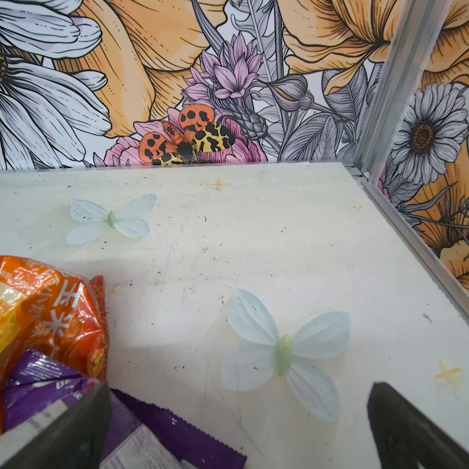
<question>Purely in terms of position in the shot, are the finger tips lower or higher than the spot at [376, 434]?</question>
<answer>higher</answer>
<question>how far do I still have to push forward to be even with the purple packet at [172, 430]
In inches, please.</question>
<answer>roughly 1.1 in</answer>
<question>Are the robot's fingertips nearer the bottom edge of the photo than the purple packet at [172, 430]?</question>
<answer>no</answer>
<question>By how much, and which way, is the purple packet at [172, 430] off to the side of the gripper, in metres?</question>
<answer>left: 0.036 m</answer>
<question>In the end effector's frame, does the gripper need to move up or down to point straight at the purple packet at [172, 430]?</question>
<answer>down</answer>
